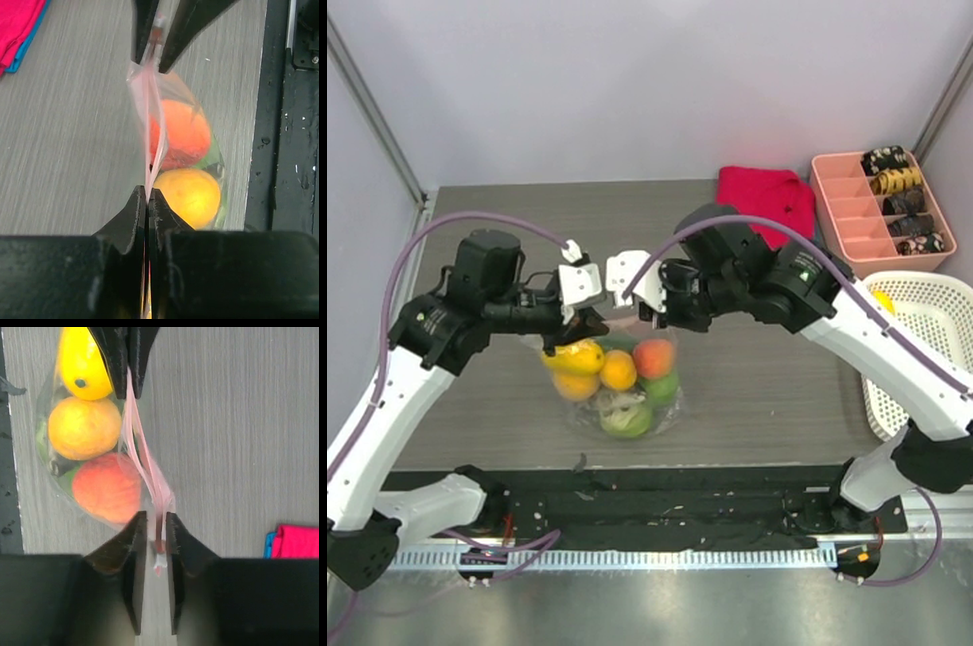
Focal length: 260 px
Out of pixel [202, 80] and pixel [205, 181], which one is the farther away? pixel [202, 80]
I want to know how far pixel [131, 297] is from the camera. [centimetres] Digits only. 6.2
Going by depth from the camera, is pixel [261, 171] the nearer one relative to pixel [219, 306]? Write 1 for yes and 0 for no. 0
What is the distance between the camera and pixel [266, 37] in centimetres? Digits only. 49.3
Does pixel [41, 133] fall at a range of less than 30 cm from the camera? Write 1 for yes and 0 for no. 0
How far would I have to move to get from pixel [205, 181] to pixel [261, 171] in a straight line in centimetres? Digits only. 24.8
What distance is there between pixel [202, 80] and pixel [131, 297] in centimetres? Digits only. 45.6
